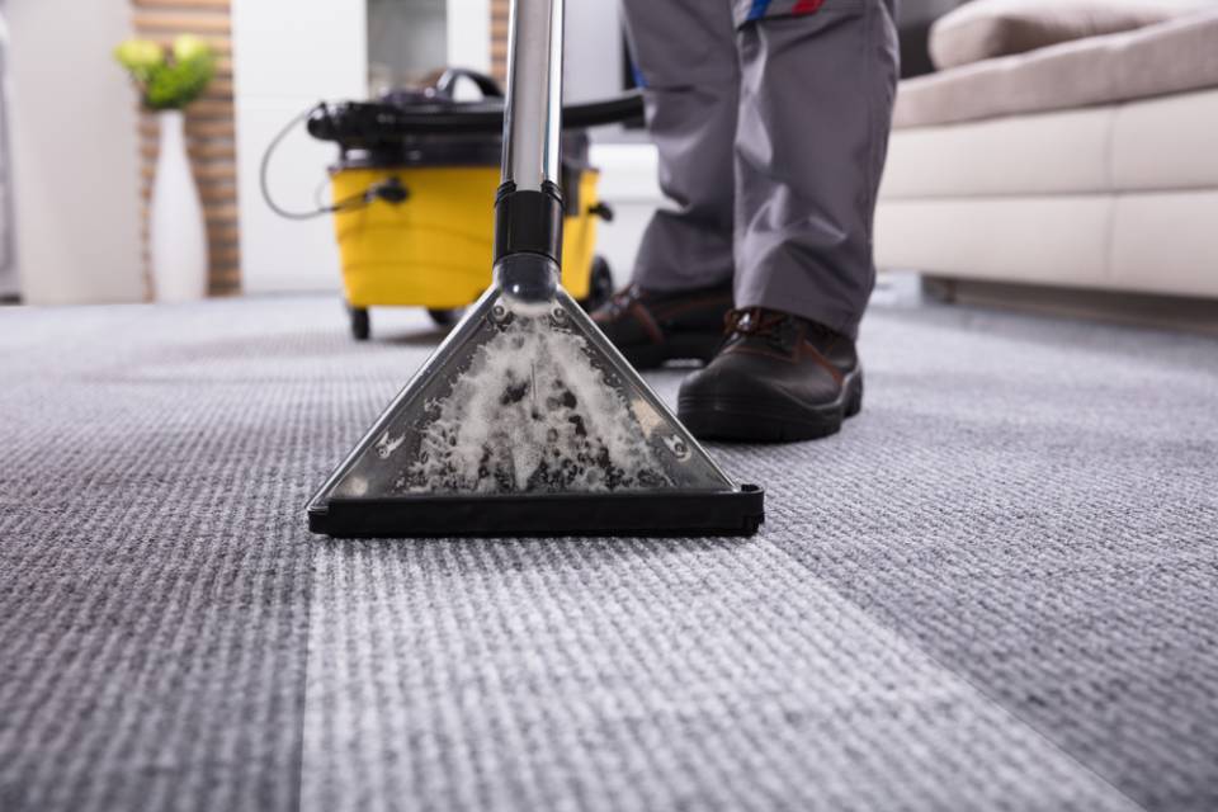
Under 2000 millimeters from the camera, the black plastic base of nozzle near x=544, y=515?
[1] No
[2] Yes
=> [2] Yes
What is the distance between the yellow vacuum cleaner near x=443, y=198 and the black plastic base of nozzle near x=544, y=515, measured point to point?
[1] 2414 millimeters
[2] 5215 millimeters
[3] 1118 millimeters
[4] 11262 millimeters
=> [3] 1118 millimeters
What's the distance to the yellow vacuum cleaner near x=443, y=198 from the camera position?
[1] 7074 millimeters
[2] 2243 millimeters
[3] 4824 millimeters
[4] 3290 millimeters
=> [2] 2243 millimeters
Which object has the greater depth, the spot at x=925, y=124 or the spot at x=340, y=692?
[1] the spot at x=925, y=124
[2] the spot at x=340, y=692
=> [1] the spot at x=925, y=124
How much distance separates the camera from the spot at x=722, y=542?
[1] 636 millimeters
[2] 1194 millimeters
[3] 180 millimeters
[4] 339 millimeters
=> [2] 1194 millimeters
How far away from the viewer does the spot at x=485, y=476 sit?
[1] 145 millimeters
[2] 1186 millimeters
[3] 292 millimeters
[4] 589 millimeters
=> [2] 1186 millimeters
